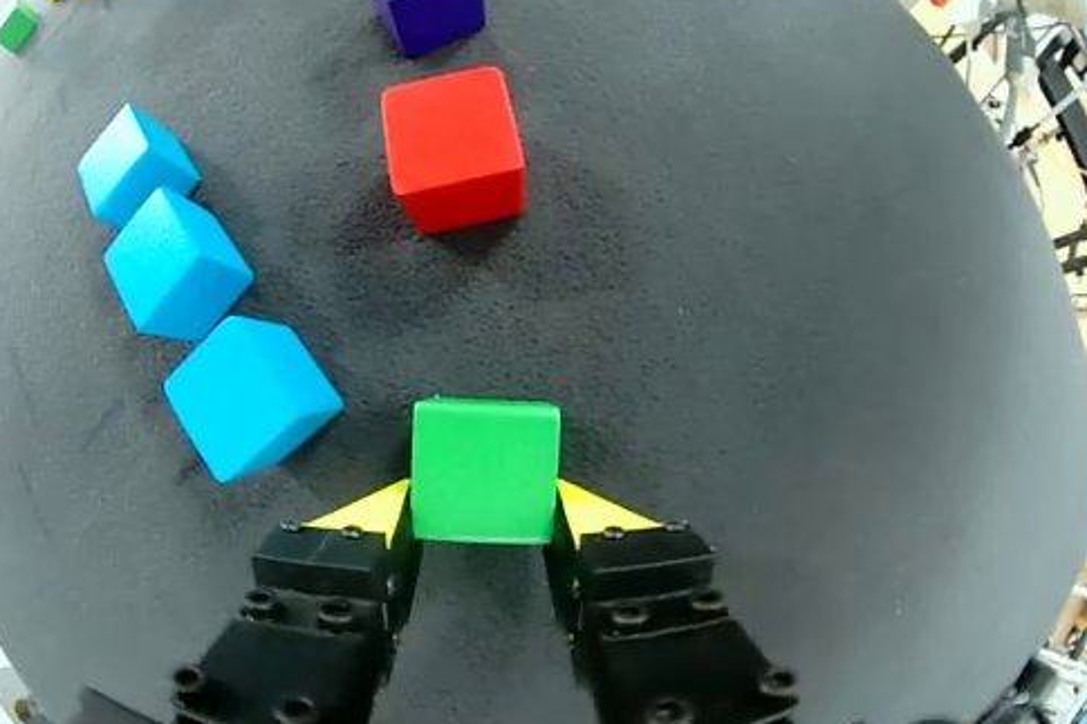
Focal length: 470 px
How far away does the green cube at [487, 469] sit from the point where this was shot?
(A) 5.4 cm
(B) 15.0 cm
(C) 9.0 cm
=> (C) 9.0 cm
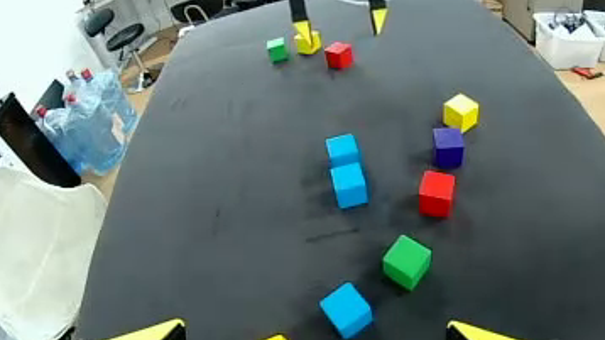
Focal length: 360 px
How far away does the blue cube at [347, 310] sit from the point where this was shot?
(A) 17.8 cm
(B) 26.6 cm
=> (B) 26.6 cm
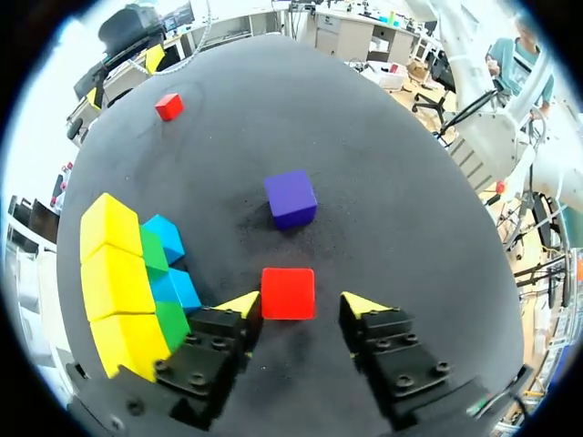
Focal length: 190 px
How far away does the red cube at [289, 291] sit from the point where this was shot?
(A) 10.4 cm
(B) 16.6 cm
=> (A) 10.4 cm
